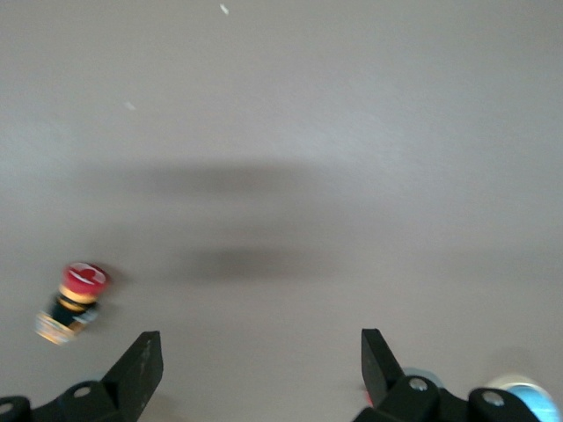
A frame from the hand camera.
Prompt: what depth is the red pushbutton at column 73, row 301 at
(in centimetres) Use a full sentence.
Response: From the viewpoint of this photo, the red pushbutton at column 73, row 301 is 33.2 cm away.

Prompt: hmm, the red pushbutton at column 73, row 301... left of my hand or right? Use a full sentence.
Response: With the gripper as reference, the red pushbutton at column 73, row 301 sits to the left.

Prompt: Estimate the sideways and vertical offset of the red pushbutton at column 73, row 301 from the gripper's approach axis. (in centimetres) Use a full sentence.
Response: Aligning the claw with the red pushbutton at column 73, row 301 in the tool frame takes 19.4 cm to the left and 4.8 cm down.

